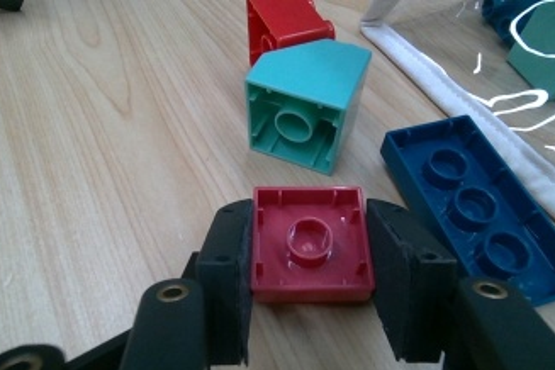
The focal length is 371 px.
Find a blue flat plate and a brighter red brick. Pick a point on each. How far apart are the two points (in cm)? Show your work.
Blue flat plate: pixel (484, 217), depth ≈ 10.9 cm
Brighter red brick: pixel (286, 26), depth ≈ 12.3 cm
Gap across the image ≈ 8.7 cm
Depth gap = 12.3 − 10.9 = 1.4 cm
Total distance = √(gap across the image² + depth gap²) = √(8.7² + 1.4²) = 8.8 cm
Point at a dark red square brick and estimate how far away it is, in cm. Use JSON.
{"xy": [309, 246], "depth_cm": 8.8}
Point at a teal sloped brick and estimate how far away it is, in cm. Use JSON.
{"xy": [309, 102], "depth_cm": 11.3}
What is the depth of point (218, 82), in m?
0.15
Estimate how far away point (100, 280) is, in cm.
10.8
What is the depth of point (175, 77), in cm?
15.5
